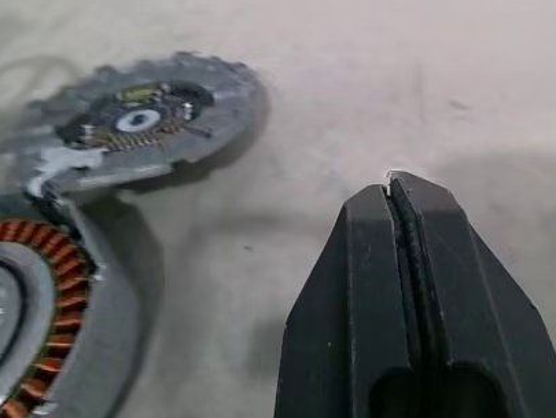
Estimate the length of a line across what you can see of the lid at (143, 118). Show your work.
True size ~ 8.7 cm
Opposite edges: (8, 148), (256, 94)
Apparent size = sqrt((256 - 8)**2 + (148 - 94)**2) = 254 px
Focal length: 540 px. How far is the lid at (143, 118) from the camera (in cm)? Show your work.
Distance from the camera = focal length * true size / apparent size = 540 * 8.7 / 254 = 18.5 cm
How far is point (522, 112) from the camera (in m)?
0.180
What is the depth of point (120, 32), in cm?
25.9
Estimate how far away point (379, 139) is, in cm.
18.5
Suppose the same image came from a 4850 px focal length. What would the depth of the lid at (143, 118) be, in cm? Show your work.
Distance from the camera = focal length * true size / apparent size = 4850 * 8.7 / 254 = 166.1 cm
